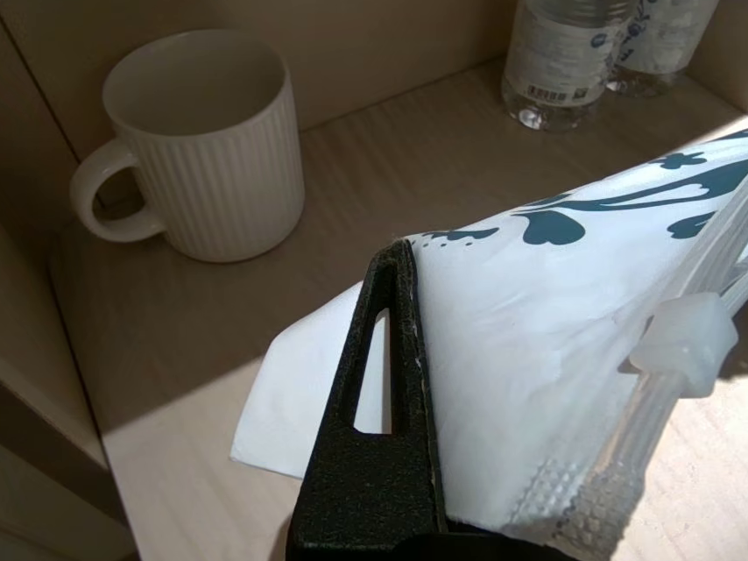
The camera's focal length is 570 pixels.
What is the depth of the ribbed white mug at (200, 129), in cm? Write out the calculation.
True span ≈ 12.1 cm
Edges: (175, 248), (222, 30)
Span in the image = √((222 - 175)² + (248 - 30)²) = 223 px
Distance from the camera = focal length × true span / span in the image = 570 × 12.1 / 223 = 30.9 cm
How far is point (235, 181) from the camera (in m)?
0.28
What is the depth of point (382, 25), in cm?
37.2
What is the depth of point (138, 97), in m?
0.29
